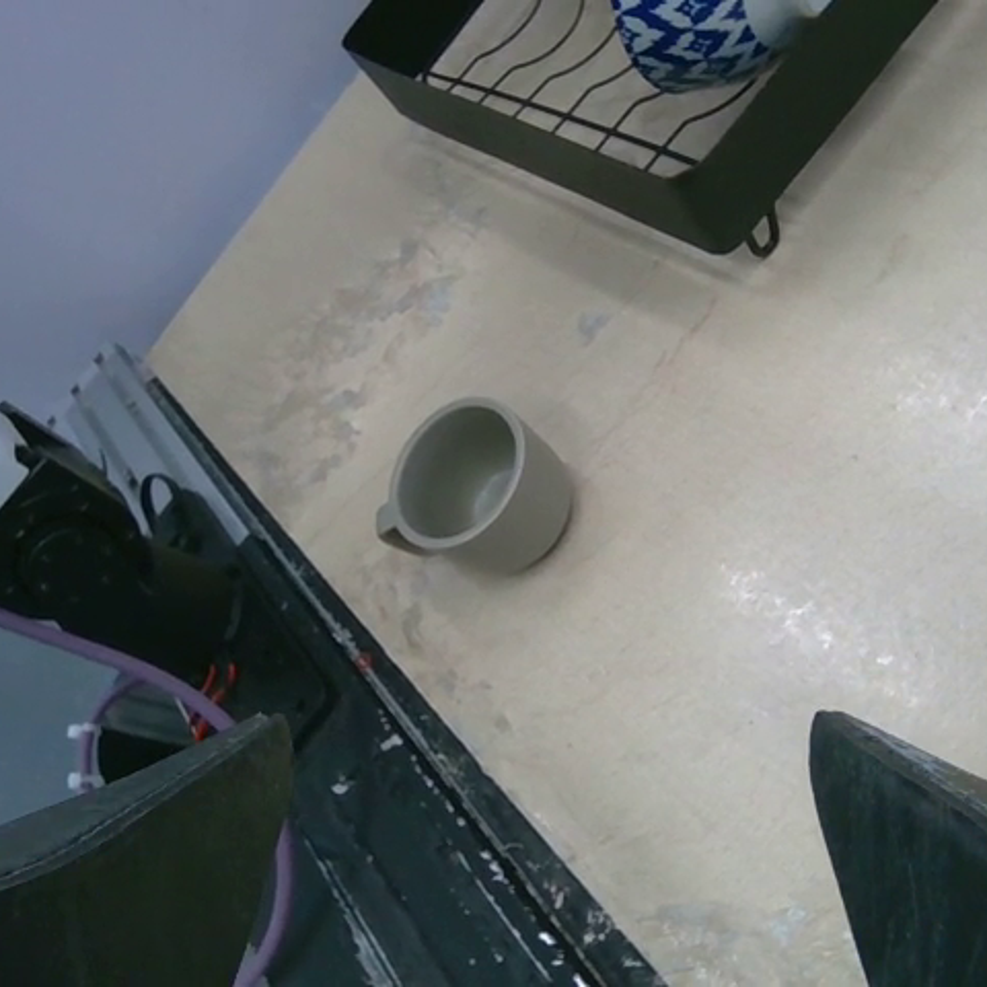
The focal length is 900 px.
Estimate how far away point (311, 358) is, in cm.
53.3
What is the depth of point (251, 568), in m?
0.484
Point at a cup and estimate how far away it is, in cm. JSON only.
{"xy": [447, 488], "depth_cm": 39.4}
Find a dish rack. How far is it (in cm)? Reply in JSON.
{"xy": [506, 72], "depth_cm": 51.9}
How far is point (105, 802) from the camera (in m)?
0.096
